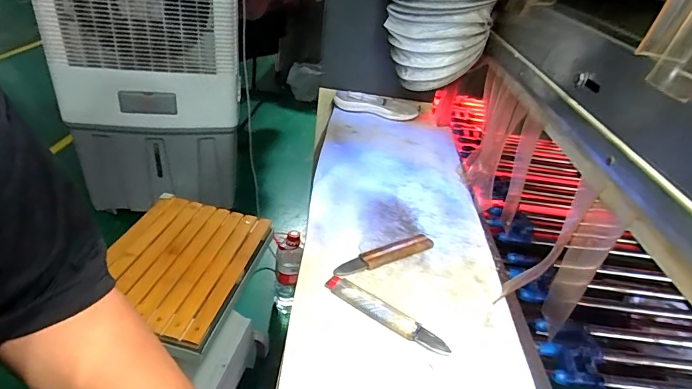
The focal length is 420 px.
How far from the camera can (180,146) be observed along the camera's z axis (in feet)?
5.161

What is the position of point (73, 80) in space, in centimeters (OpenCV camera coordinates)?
(-86.3, -35.9, 134.2)

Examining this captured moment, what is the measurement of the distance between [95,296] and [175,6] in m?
1.217

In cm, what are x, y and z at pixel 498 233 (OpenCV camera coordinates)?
(28.2, 7.2, 78.4)

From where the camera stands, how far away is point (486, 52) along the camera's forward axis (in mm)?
888

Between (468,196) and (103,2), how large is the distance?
1211mm

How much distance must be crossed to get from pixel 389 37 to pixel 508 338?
652 mm

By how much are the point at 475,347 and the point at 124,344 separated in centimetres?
36.2

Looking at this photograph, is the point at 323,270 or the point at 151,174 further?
the point at 151,174

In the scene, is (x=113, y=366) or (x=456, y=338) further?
(x=456, y=338)

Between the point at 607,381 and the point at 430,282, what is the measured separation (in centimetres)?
24.9

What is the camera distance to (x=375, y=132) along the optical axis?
99.4cm

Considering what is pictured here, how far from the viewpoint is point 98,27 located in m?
1.295

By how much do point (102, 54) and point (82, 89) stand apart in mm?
131

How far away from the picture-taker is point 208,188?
1.693 meters

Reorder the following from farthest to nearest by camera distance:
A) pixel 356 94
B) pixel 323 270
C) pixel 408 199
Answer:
pixel 356 94 → pixel 408 199 → pixel 323 270

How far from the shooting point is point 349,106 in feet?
3.502

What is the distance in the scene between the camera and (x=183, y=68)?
1430 mm

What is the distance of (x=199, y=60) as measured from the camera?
1.430 metres

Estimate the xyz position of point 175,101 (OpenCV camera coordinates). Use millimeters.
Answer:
(-588, -320, 1461)

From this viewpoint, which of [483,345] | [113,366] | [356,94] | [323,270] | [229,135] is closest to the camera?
[113,366]

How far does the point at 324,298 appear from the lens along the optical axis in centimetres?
53.5

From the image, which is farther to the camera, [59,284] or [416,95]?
[416,95]
